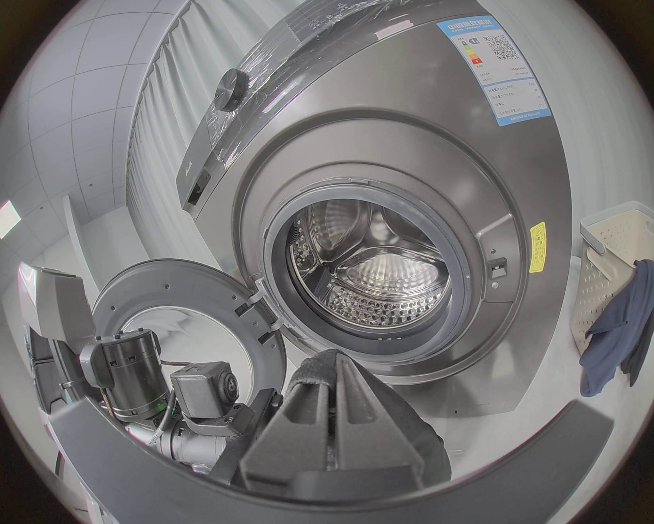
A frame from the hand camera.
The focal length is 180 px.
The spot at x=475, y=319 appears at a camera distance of 7.1 inches.
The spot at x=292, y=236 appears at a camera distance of 12.5 inches.
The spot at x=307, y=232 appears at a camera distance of 23.8 inches.
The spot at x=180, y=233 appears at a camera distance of 57.9 inches.
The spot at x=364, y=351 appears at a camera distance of 12.6 inches.
